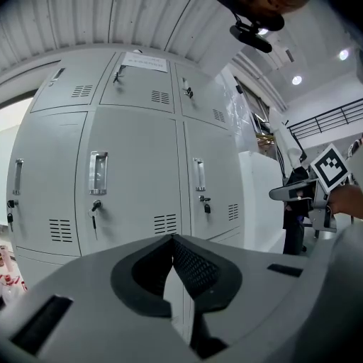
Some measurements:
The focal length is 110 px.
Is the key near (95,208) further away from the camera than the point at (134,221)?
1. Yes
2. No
2. No
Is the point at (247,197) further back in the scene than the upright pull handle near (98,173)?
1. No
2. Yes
2. Yes
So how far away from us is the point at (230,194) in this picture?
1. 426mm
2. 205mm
1. 426mm
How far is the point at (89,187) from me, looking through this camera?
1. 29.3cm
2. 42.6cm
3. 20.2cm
3. 20.2cm
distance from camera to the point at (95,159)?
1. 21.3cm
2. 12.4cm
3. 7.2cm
1. 21.3cm
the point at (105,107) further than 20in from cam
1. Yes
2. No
2. No
